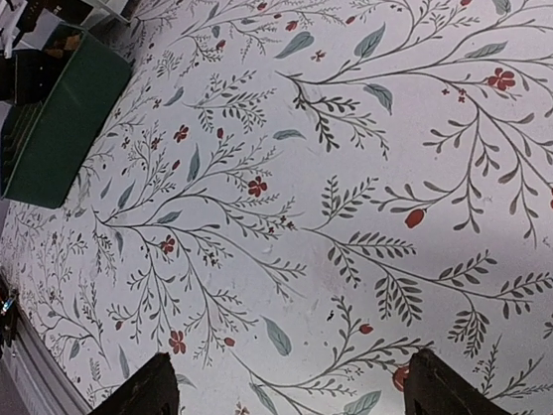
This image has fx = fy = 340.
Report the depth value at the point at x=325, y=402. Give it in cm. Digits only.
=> 15.6
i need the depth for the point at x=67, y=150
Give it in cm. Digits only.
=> 35.7
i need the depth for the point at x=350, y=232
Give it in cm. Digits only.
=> 17.6
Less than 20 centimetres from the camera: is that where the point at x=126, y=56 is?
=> No.
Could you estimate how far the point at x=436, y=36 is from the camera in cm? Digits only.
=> 17.6
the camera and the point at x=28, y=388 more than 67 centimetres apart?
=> No.
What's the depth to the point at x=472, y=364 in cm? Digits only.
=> 12.5
